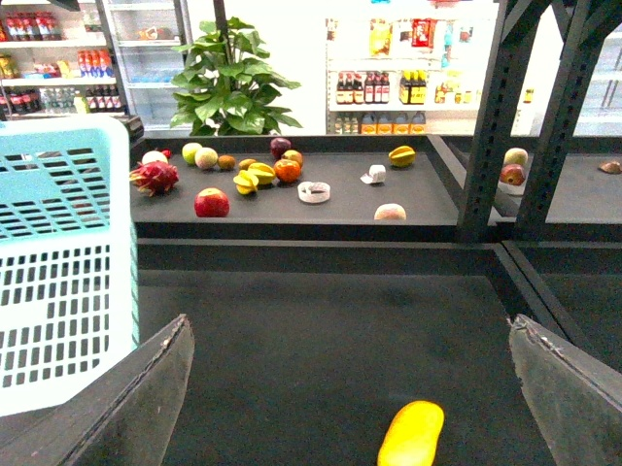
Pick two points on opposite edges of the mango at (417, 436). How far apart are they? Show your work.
Real size ≈ 6.3 cm
Opposite edges: (388, 429), (438, 442)
Size in the image = √((438 − 388)² + (442 − 429)²) = 52 px
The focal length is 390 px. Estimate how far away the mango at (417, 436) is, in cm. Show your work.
Depth = focal length × real size ÷ size in the image = 390 × 6.3 ÷ 52 = 47.2 cm
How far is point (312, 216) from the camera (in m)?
1.056
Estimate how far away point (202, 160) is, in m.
1.360
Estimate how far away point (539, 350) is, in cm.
8.6
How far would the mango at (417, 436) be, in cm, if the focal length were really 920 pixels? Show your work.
Depth = focal length × real size ÷ size in the image = 920 × 6.3 ÷ 52 = 111.5 cm
